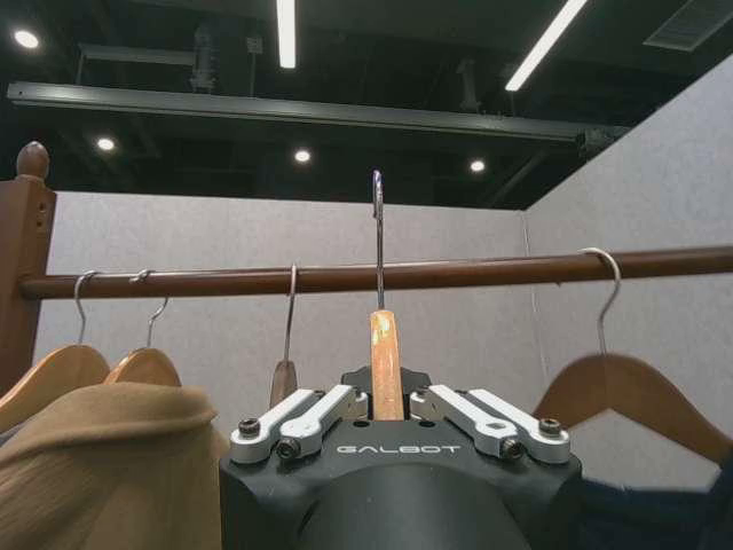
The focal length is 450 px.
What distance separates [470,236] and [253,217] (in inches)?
42.78

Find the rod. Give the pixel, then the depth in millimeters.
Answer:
[481, 272], 396 millimeters

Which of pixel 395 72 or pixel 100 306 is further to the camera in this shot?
pixel 395 72

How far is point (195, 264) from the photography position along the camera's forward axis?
1844 millimetres

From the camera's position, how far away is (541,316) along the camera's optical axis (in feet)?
7.067

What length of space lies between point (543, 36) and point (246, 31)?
2.458m

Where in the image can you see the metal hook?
(379, 229)

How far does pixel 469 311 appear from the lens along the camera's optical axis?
2.180 m

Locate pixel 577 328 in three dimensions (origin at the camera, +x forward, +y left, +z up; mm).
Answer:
(1843, -891, -208)

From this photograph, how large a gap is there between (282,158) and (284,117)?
158.4 centimetres

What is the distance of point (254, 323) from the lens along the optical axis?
203.5cm

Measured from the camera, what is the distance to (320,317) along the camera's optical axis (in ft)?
6.713

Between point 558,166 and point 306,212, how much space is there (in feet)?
11.851

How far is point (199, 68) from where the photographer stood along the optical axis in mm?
3851

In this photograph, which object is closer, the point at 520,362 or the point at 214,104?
the point at 520,362

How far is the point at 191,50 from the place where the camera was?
13.741 ft

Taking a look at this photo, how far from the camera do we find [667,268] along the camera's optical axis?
373mm

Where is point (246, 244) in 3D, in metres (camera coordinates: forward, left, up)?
(2.126, 0.545, 0.158)
